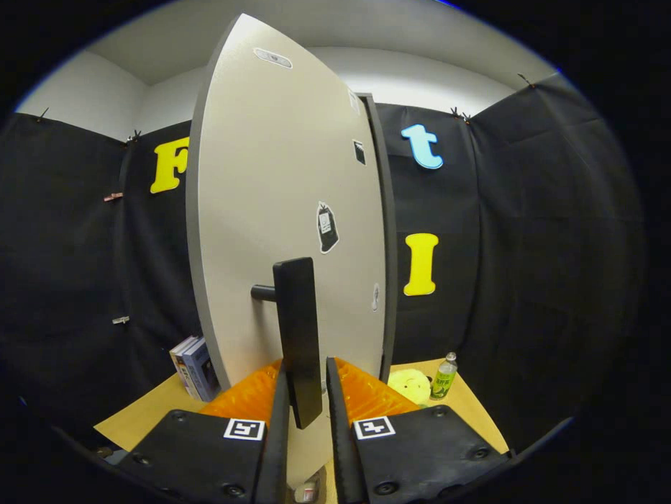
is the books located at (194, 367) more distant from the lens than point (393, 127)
No
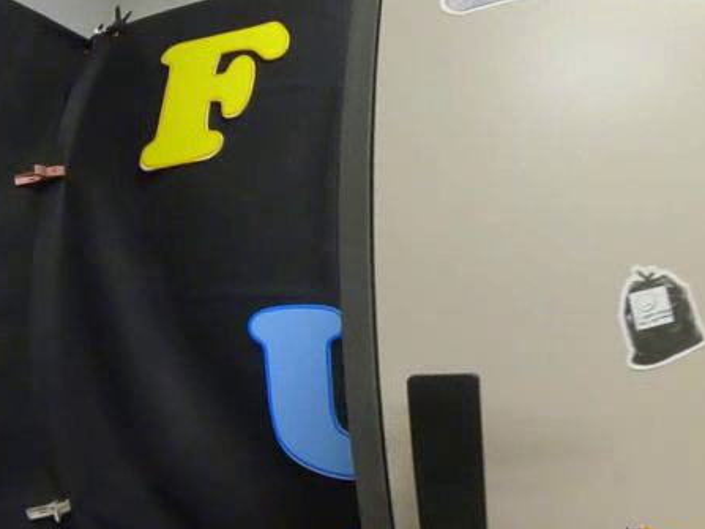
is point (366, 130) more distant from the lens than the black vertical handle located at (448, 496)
Yes
